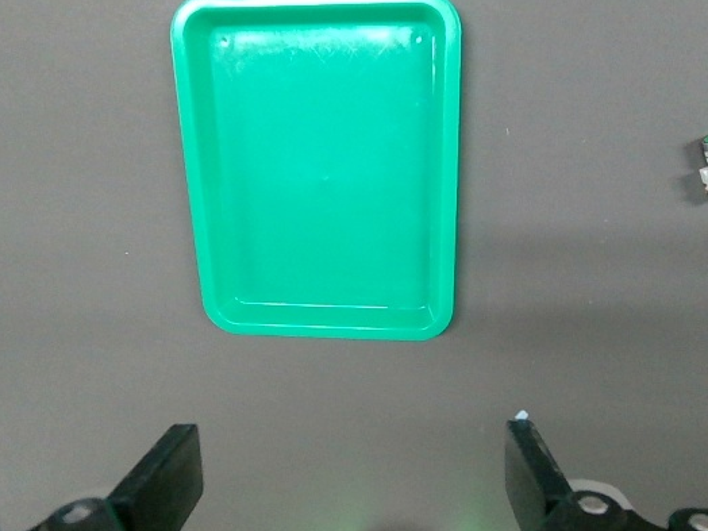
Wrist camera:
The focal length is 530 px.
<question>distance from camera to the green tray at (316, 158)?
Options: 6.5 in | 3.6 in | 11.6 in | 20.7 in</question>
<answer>20.7 in</answer>
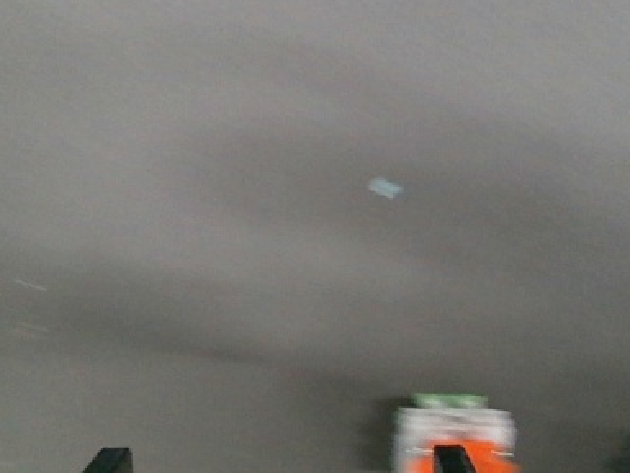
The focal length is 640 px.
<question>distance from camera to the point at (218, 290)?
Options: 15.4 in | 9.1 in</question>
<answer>9.1 in</answer>
